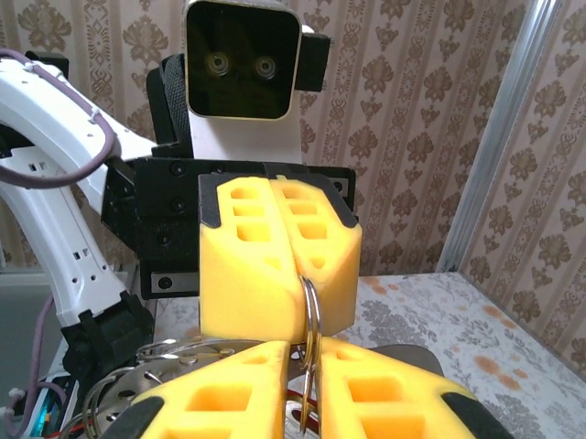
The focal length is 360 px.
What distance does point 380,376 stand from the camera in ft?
0.231

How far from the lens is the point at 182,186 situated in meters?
0.146

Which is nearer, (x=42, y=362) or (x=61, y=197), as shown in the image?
(x=61, y=197)

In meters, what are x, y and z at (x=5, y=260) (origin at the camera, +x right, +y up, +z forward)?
(-0.543, -0.077, 0.660)

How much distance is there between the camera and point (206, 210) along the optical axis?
11.0 centimetres

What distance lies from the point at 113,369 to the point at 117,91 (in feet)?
1.459

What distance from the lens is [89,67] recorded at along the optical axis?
0.571 meters

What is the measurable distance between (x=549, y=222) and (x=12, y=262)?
1051 mm

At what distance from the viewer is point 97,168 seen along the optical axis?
272 millimetres

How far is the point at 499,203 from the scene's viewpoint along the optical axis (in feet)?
2.710

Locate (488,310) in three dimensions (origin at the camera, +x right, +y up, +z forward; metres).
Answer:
(0.414, -0.196, 0.760)

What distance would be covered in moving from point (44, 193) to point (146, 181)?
0.311 metres

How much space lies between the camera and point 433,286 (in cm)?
81.9

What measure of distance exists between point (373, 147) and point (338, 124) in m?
0.098

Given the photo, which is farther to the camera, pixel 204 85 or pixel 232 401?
pixel 204 85

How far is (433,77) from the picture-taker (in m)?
0.728

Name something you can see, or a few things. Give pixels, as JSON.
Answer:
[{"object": "keyring", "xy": [309, 315]}]

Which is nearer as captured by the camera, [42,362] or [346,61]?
[42,362]
